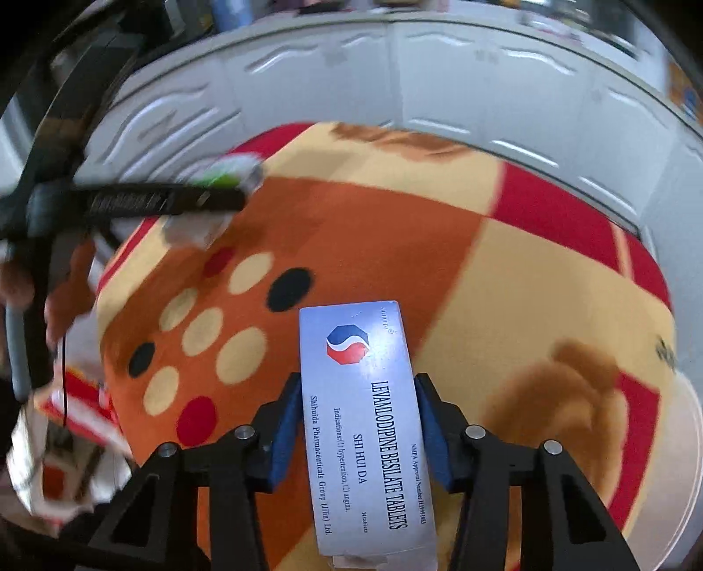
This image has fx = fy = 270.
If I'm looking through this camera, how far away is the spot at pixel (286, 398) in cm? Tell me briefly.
Close to 9.6 cm.
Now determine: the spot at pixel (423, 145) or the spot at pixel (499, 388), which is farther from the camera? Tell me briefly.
The spot at pixel (423, 145), by depth.
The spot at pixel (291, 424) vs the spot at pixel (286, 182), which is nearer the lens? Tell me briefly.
The spot at pixel (291, 424), by the look of it.
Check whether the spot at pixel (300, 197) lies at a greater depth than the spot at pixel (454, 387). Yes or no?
yes
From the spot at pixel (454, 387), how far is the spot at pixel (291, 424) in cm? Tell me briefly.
7.6 cm or so.
